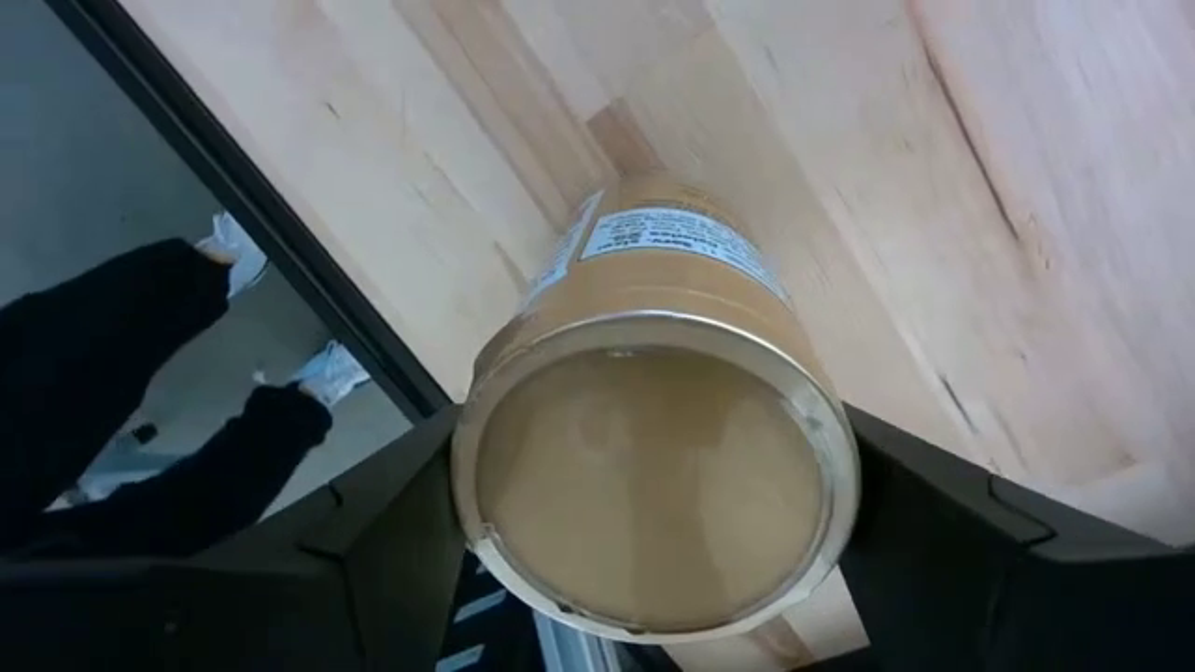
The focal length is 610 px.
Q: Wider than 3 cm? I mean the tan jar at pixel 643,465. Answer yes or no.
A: Yes.
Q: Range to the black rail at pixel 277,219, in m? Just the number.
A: 0.205
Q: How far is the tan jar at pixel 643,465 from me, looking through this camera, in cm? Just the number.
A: 8.7
